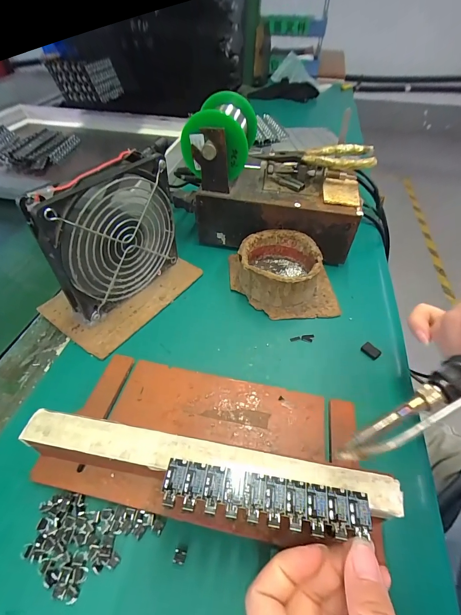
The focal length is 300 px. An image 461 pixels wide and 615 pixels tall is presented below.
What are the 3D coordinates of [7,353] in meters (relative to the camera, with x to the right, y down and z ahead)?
(-0.198, 0.041, 0.266)

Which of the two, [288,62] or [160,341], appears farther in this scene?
[288,62]

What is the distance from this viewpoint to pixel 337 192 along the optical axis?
32.7 centimetres

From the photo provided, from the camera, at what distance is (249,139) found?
35.5cm

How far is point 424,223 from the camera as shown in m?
1.742

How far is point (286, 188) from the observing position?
0.332 m

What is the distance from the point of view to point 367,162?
314 millimetres

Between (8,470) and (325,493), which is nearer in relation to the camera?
(325,493)

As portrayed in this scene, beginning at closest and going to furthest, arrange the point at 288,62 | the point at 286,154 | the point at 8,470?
the point at 8,470 < the point at 286,154 < the point at 288,62

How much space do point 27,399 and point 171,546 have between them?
0.511ft

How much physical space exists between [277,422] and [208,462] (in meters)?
0.069

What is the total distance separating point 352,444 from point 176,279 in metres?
0.233

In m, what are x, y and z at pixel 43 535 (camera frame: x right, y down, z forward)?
(-0.109, 0.133, 0.175)

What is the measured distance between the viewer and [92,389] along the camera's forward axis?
237mm

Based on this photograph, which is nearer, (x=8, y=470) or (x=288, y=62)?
(x=8, y=470)

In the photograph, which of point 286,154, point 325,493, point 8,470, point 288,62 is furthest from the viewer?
point 288,62

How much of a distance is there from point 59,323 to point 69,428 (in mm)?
134

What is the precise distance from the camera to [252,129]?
13.26 inches

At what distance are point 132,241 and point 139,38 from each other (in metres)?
0.798

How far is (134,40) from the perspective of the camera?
0.754 meters

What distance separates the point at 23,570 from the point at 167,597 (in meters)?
0.081

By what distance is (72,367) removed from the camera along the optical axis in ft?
0.837

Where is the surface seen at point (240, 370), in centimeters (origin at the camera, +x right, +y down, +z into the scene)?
(0.9, 5.4, 25.8)
